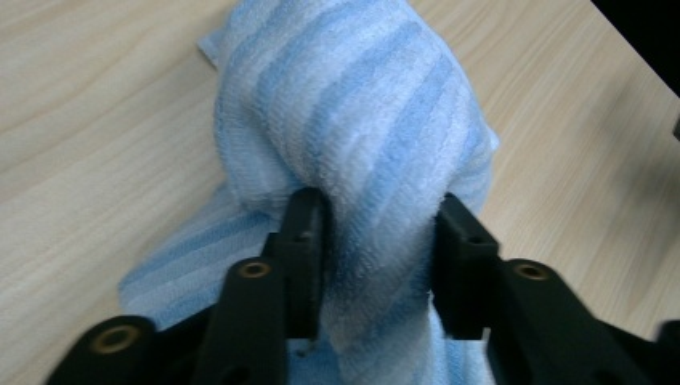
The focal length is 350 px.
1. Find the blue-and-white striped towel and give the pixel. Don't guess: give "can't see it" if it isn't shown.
<361, 113>
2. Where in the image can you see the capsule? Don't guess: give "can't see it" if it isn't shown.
can't see it
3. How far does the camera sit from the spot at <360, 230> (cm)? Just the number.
8.8
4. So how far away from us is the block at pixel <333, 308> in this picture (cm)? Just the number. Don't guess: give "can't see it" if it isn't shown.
can't see it
